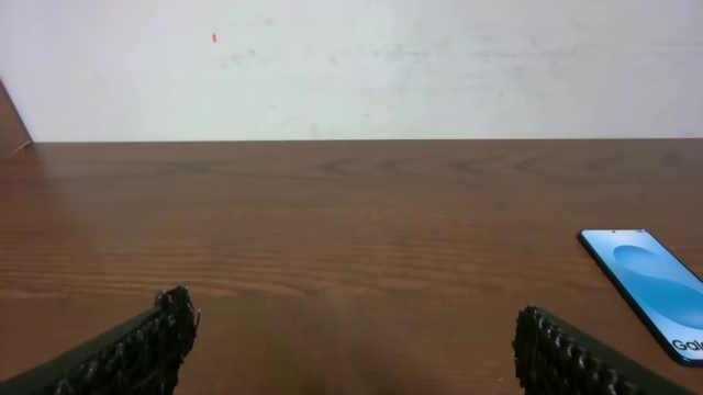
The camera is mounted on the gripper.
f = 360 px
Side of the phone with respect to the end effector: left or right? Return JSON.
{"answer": "right"}

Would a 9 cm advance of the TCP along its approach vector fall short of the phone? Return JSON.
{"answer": true}

